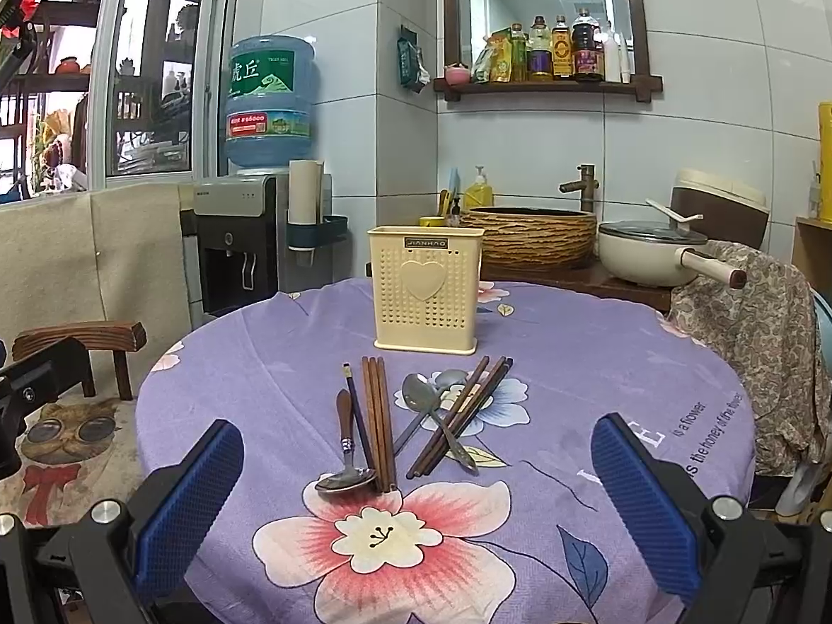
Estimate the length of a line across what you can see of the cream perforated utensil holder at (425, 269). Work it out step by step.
Physical size: about 13.2 cm
Edges: (372, 288), (477, 291)
Size in the image = sqrt((477 - 372)^2 + (291 - 288)^2) = 105 px
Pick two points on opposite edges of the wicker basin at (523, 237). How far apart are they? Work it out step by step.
Physical size: about 15.0 cm
Edges: (526, 268), (529, 208)
Size in the image = sqrt((529 - 526)^2 + (268 - 208)^2) = 60 px
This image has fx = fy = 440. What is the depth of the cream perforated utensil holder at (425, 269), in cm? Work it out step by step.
Distance = focal length * physical size / size in the image = 440 * 13.2 / 105 = 55.3 cm
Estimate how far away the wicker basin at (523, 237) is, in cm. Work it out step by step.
Distance = focal length * physical size / size in the image = 440 * 15.0 / 60 = 110.0 cm
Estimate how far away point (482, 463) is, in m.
0.322
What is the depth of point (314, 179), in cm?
104.8
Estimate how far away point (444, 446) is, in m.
0.346
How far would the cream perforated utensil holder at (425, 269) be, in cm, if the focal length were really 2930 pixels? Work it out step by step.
Distance = focal length * physical size / size in the image = 2930 * 13.2 / 105 = 368.3 cm
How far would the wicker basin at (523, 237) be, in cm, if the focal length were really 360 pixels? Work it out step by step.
Distance = focal length * physical size / size in the image = 360 * 15.0 / 60 = 90.0 cm
